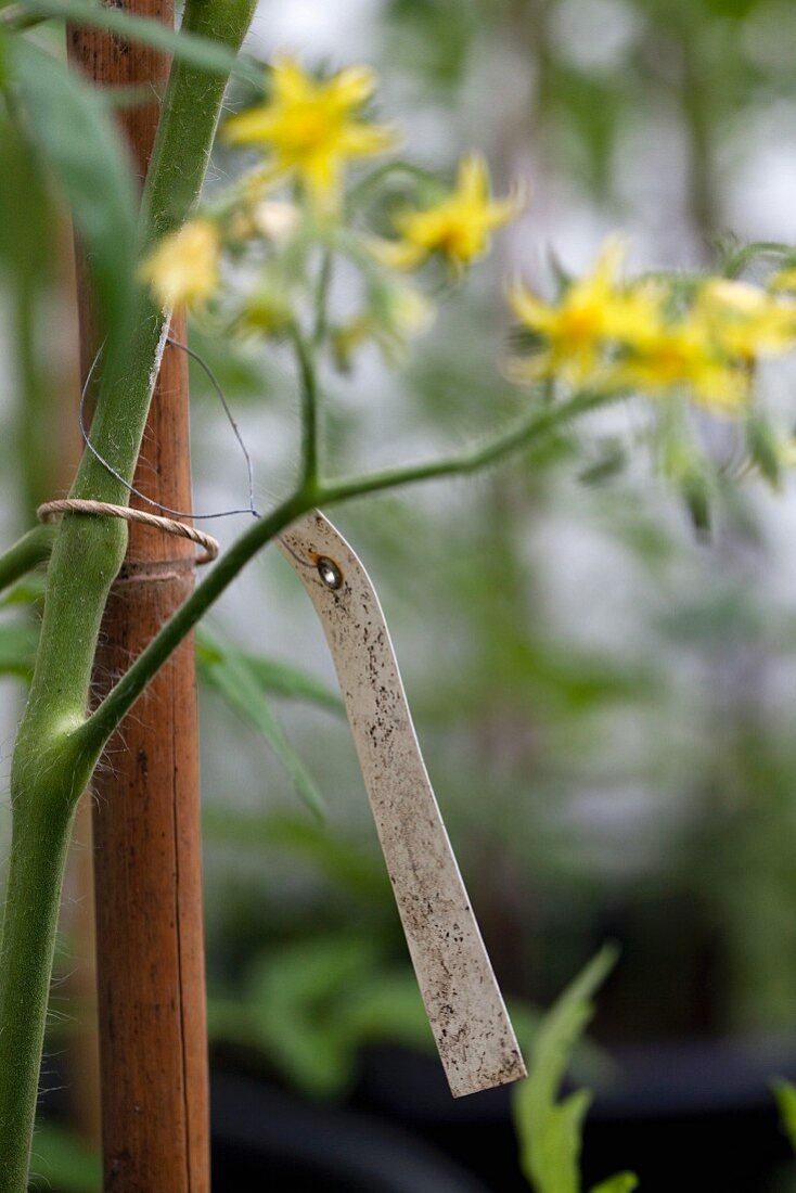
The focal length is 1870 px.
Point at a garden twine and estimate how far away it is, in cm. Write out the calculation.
Location: (131, 516)
Edge pixels: (46, 502), (217, 543)
Apparent size = sqrt((217 - 46)**2 + (543 - 502)**2) = 176 px
True size ~ 3.2 cm
Distance from the camera = focal length * true size / apparent size = 1870 * 3.2 / 176 = 34.0 cm
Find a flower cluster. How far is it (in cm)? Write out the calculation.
Location: (323, 223)
Edge pixels: (144, 263), (517, 199)
Apparent size = sqrt((517 - 144)**2 + (263 - 199)**2) = 378 px
True size ~ 5.9 cm
Distance from the camera = focal length * true size / apparent size = 1870 * 5.9 / 378 = 29.2 cm
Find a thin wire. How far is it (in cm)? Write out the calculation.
Location: (132, 487)
Edge pixels: (87, 380), (259, 515)
Apparent size = sqrt((259 - 87)**2 + (515 - 380)**2) = 219 px
True size ~ 4.1 cm
Distance from the camera = focal length * true size / apparent size = 1870 * 4.1 / 219 = 35.0 cm
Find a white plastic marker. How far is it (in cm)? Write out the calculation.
Location: (408, 818)
Edge pixels: (312, 516), (489, 1085)
Apparent size = sqrt((489 - 312)**2 + (1085 - 516)**2) = 596 px
True size ~ 11.2 cm
Distance from the camera = focal length * true size / apparent size = 1870 * 11.2 / 596 = 35.1 cm
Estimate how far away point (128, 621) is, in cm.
37.2
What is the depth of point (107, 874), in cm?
37.6
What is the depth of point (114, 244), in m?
0.252
